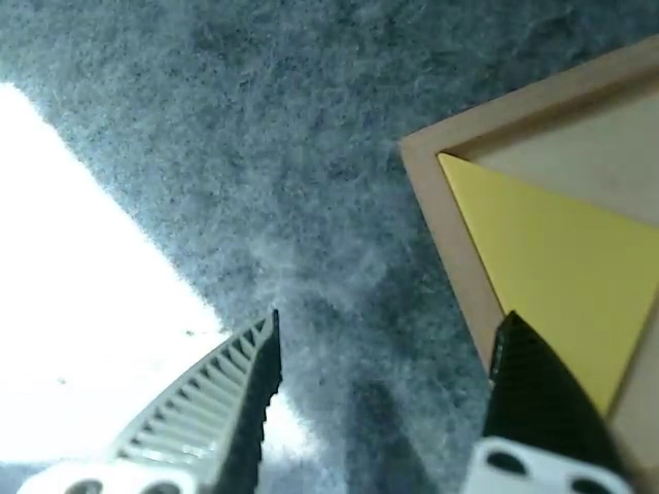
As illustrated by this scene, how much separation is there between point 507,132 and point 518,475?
0.346ft

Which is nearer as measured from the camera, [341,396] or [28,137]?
[341,396]

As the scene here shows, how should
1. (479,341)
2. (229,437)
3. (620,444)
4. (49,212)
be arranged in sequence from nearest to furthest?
(229,437), (620,444), (479,341), (49,212)

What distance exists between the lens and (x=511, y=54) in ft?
0.513

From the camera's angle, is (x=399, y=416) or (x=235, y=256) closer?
(x=399, y=416)

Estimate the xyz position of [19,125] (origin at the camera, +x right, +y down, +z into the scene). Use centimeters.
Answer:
(-13.6, -5.4, 20.6)

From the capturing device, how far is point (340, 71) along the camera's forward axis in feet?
0.562

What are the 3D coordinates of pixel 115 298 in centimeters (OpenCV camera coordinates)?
(-7.9, 1.9, 17.5)

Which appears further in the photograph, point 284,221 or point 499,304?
point 284,221

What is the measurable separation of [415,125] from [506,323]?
76 mm

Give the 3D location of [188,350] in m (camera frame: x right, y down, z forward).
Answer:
(-0.048, 0.036, 0.163)

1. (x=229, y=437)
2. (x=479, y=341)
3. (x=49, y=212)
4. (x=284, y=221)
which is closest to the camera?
(x=229, y=437)

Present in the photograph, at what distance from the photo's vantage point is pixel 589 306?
0.424 feet

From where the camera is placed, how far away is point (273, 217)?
0.542 ft

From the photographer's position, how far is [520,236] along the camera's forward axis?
137mm

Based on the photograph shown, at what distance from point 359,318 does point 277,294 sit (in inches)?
1.17

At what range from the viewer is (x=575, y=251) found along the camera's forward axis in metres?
0.133

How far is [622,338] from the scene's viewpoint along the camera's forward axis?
0.126 m

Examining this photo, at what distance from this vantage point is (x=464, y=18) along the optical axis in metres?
0.164

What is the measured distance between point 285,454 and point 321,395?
0.021 meters

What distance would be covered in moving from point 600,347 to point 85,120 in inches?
8.11

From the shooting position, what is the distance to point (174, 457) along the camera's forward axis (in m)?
0.079

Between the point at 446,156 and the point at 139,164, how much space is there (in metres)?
0.119
